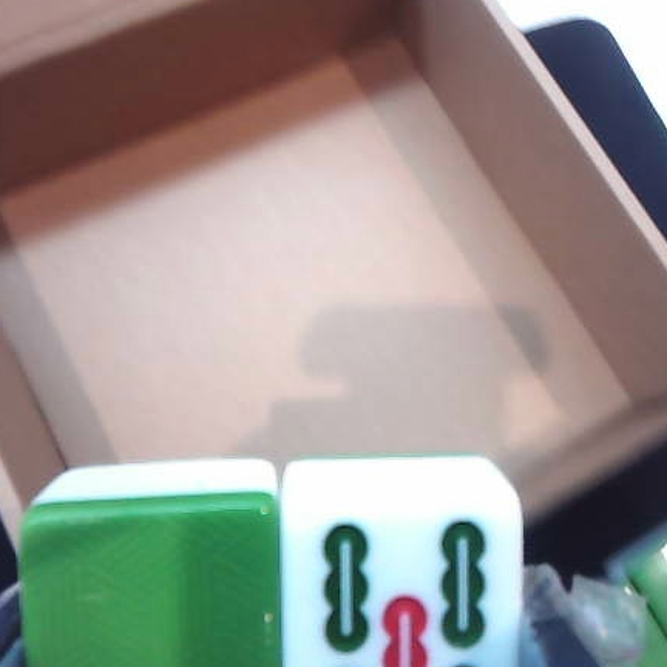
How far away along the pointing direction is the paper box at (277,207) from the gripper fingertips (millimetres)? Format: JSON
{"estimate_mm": 196}

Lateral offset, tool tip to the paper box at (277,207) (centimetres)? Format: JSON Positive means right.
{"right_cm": -2}

